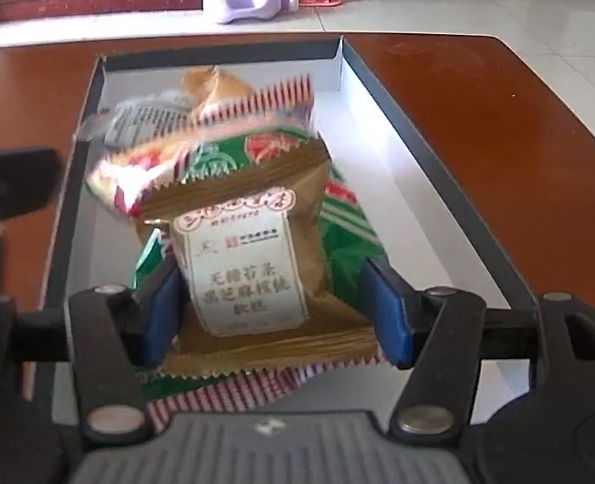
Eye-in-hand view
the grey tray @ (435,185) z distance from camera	24.3 cm
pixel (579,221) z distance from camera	27.6 cm
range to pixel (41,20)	171.8 cm
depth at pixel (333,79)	36.7 cm
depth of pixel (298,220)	11.8 cm
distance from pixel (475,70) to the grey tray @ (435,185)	23.0 cm
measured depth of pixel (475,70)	42.0 cm
